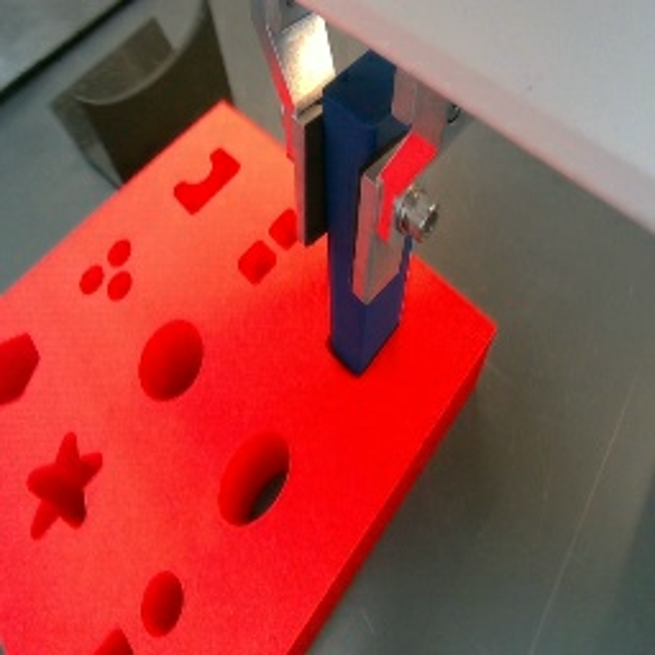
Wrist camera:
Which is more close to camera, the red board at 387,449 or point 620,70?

Going with point 620,70.

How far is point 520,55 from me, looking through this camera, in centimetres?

That's 6.1 centimetres.

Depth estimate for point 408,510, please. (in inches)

Roughly 8.5 inches from the viewpoint.

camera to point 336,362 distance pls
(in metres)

The depth is 0.199 metres.

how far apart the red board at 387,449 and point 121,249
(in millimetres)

Around 180 millimetres, point to point.

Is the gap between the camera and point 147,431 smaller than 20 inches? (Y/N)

Y

